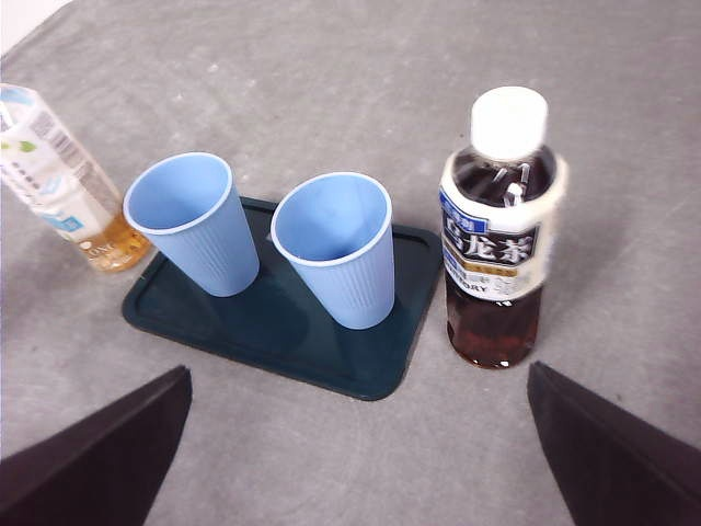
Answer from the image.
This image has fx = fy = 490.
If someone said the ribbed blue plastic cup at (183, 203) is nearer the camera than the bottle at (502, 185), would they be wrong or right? wrong
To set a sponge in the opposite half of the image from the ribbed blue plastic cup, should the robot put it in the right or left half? right
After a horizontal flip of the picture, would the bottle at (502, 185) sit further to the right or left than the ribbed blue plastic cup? left
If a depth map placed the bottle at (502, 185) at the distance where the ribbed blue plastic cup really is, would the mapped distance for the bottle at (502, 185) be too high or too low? too high
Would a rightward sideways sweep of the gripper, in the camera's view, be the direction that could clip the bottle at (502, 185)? yes
